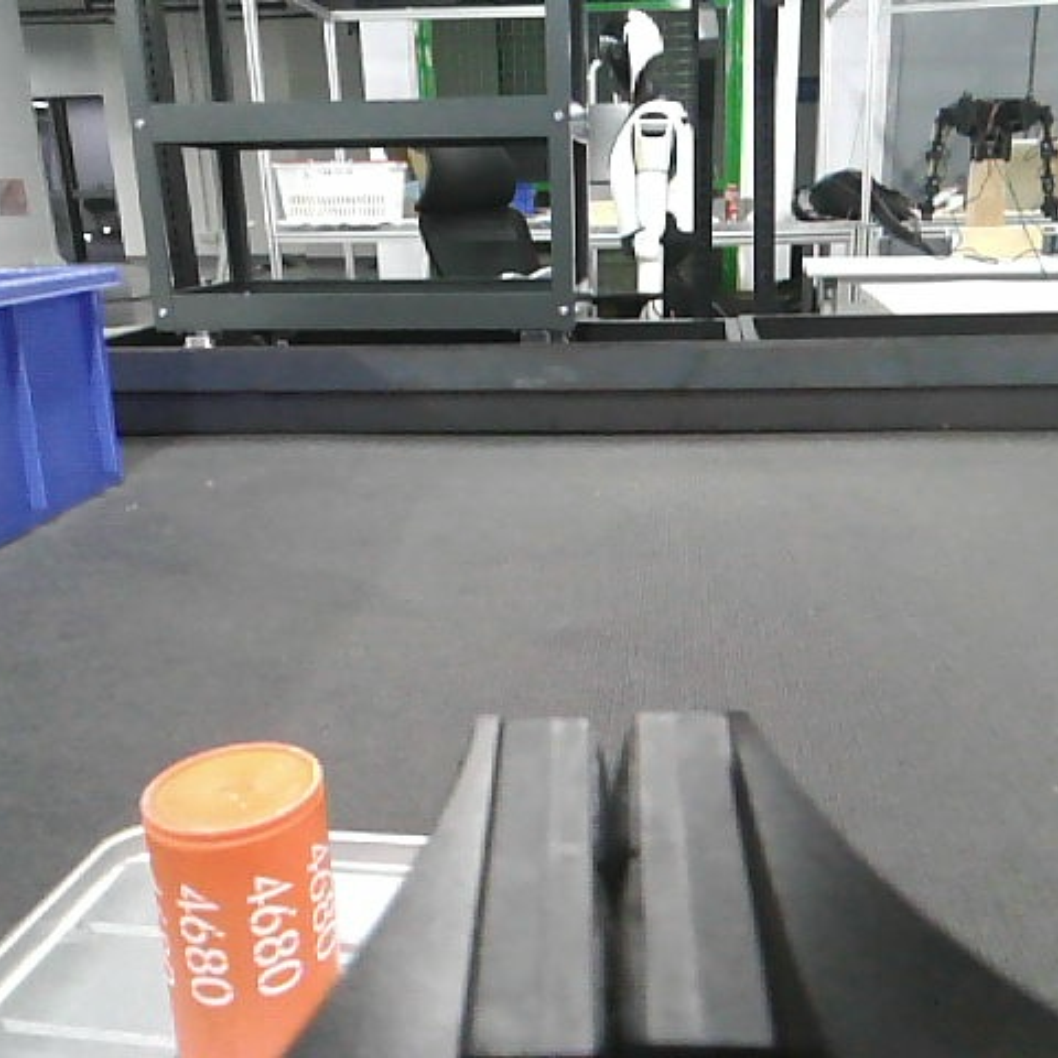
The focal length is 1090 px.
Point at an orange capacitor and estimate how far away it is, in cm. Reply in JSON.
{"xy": [234, 814], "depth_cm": 28.7}
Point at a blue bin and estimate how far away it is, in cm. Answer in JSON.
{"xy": [5, 413], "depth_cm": 74.6}
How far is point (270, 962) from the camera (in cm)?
28.8
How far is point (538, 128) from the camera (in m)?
1.60
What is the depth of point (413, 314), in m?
1.73
